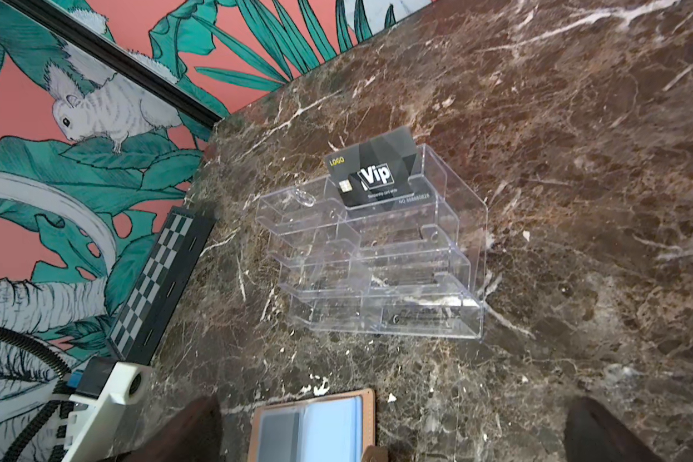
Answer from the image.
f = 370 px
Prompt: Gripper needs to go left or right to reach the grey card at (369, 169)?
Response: left

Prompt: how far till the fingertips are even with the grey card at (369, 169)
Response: about 20.3 centimeters

